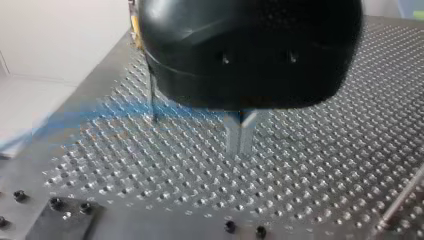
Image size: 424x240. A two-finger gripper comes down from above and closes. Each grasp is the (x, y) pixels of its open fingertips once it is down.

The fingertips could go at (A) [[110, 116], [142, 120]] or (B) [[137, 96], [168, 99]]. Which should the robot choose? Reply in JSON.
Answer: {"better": "B", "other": "misses"}

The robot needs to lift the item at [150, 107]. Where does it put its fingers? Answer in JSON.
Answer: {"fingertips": [[141, 101], [163, 103]]}

